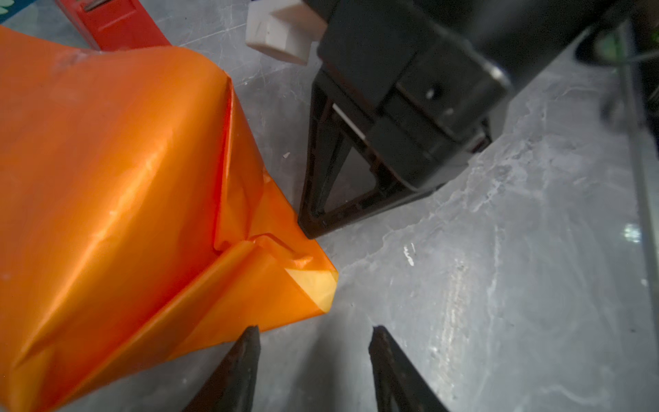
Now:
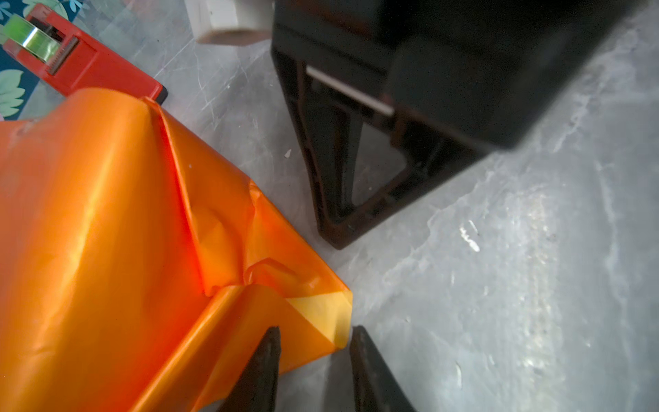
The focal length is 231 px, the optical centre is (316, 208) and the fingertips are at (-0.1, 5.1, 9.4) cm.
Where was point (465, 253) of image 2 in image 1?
[404, 265]
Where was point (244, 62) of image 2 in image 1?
[265, 69]
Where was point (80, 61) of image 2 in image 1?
[117, 10]
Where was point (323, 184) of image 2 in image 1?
[314, 185]
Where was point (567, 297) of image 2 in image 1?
[461, 308]
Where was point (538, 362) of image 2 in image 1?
[434, 349]
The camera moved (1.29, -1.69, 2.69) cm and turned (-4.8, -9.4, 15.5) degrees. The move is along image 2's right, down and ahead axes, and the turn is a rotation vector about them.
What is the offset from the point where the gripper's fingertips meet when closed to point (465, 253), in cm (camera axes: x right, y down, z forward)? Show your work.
In image 1: (404, 265)
Lens distortion: small
Without the rotation = (404, 265) rotated by (4.8, 9.4, -15.5) degrees = (460, 216)
Disparity in y = 216 - 253 = -37 px
Pixels from centre = 216 - 208 = 8 px
Depth = (focal length · move down - pixels from centre · move ahead) / disparity = (231 · (-1.69) - 8 · 2.69) / (-37) = (-390.39 - 21.52) / (-37) = -411.91 / (-37) = 11.1 cm
Right of the camera ≈ 7.2 cm
Down from the camera ≈ 2.0 cm
Offset = (right, down, depth) - fingertips = (7.2, 2.0, 11.1) - (-0.1, 5.1, 9.4) = (7.3, -3.1, 1.7) cm
Would the fingertips close on that exact spot? no
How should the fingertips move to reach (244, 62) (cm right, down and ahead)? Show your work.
In image 1: (265, 69)
Lens distortion: small, but non-square pixels can throw off triangulation
Depth by eye ≈ 20.2 cm
Right of the camera ≈ -6.3 cm
Down from the camera ≈ -12.1 cm
Offset = (right, down, depth) - fingertips = (-6.3, -12.1, 20.2) - (-0.1, 5.1, 9.4) = (-6.2, -17.2, 10.8) cm
Would the fingertips close on that exact spot? no
